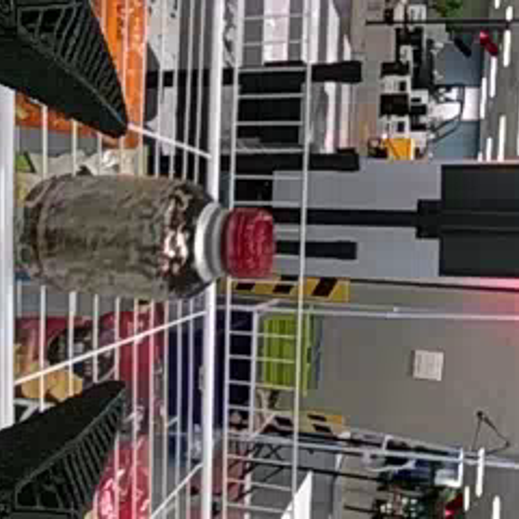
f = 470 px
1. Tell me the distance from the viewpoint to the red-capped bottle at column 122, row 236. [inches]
8.8
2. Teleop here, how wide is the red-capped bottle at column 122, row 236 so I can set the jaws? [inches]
2.5
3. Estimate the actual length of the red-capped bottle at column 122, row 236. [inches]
5.2
